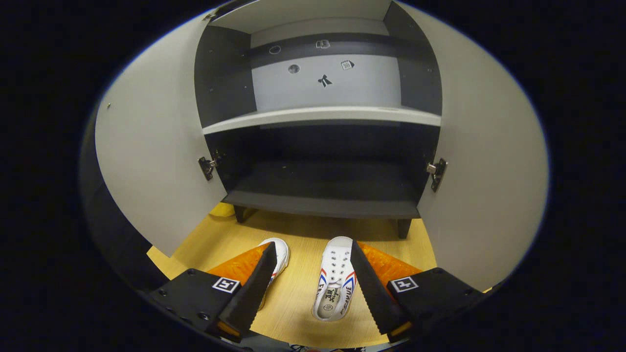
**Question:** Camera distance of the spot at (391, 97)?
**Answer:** Approximately 37.8 cm.

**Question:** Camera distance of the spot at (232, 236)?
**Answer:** Approximately 34.9 cm.

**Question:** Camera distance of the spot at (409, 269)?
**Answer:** Approximately 7.8 cm.

